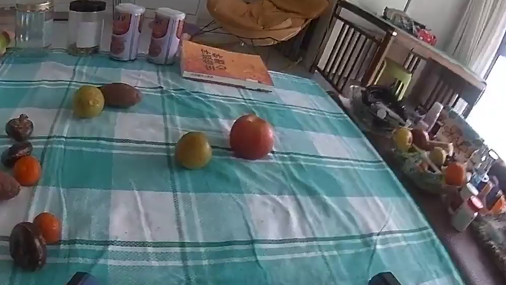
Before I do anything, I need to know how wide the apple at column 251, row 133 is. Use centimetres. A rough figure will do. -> about 7 centimetres
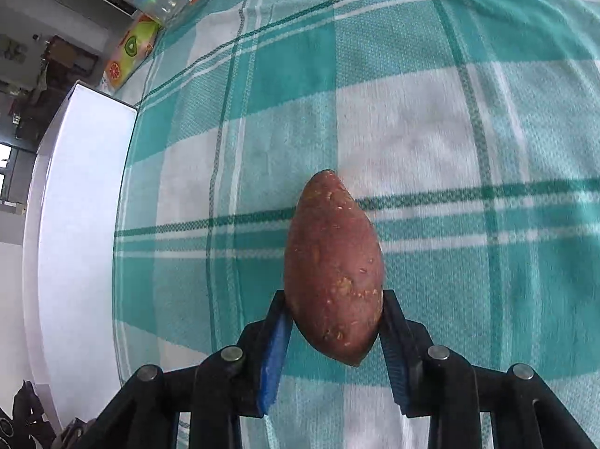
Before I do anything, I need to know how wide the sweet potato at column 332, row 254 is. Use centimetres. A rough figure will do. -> about 4 centimetres
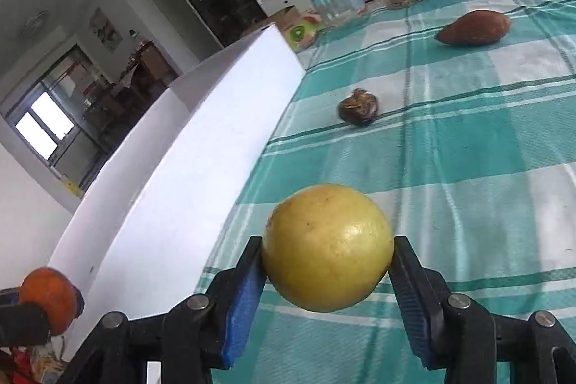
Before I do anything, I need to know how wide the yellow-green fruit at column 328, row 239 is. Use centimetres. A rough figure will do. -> about 4 centimetres
